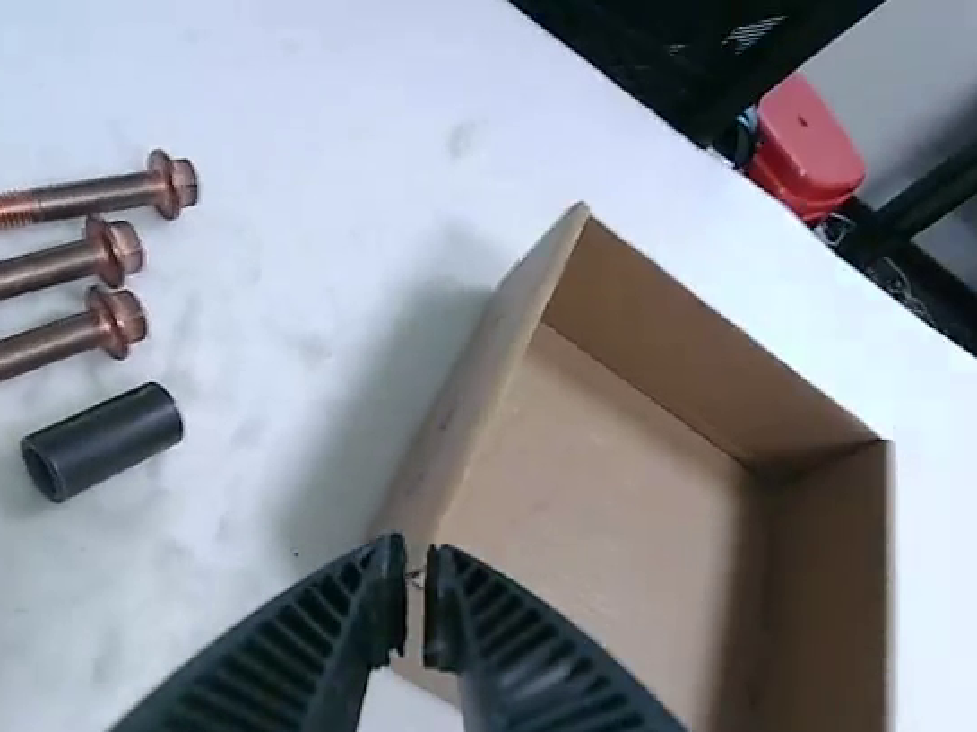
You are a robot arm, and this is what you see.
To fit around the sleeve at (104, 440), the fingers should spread 2 centimeters.
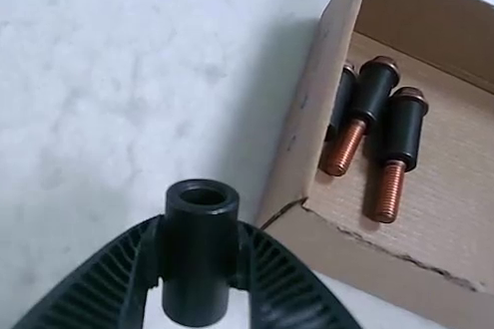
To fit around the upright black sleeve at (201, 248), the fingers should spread 2 centimeters.
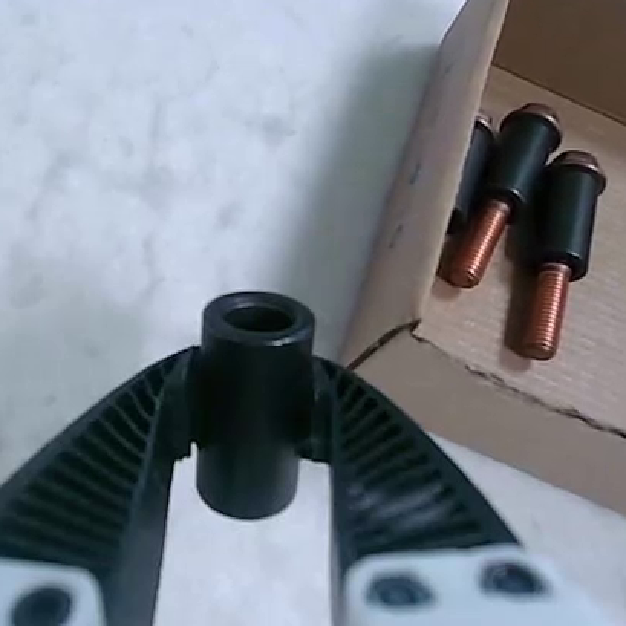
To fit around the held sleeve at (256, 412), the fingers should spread 2 centimeters.
